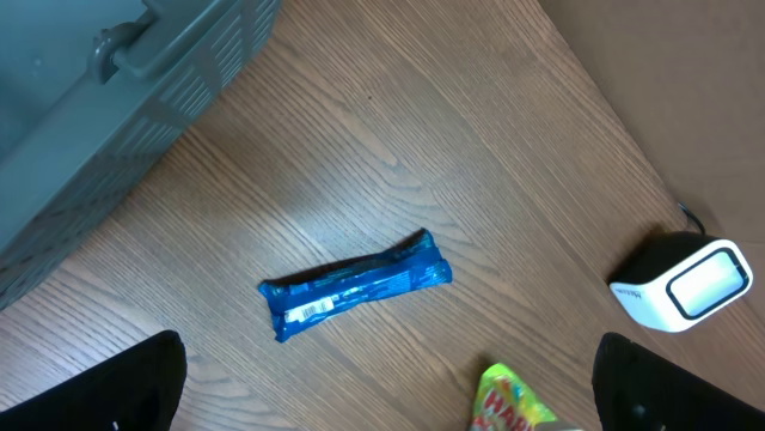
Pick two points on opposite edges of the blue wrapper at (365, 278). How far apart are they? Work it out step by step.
Actual size ≈ 18.0 cm
Edge pixels: (272, 312), (438, 252)
Size in the image = sqrt((438 - 272)^2 + (312 - 252)^2) = 177 px
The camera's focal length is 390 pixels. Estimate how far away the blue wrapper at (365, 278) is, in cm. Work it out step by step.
Depth = focal length * actual size / size in the image = 390 * 18.0 / 177 = 39.7 cm
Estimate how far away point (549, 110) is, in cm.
46.9
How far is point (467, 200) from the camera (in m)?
0.45
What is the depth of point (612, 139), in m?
0.50
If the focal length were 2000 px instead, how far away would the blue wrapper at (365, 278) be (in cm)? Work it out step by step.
Depth = focal length * actual size / size in the image = 2000 * 18.0 / 177 = 203.4 cm
